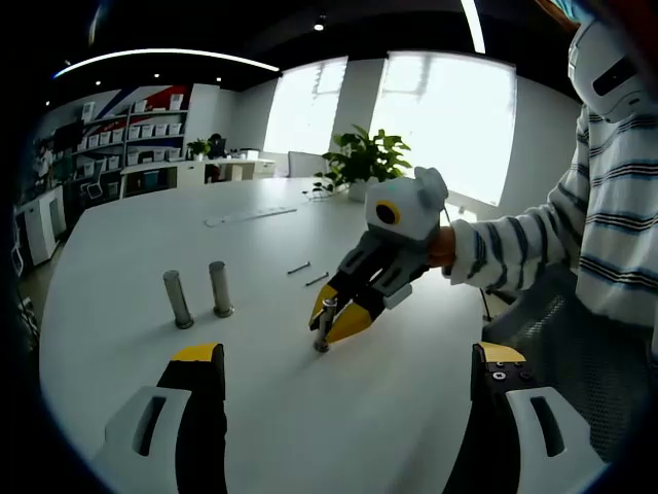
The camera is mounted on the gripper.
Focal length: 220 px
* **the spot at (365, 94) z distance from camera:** 244 centimeters.
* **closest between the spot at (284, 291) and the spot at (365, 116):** The spot at (284, 291).
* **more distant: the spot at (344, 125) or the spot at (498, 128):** The spot at (344, 125).
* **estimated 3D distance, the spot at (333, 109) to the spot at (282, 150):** 130 centimeters.
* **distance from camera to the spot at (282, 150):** 366 centimeters.
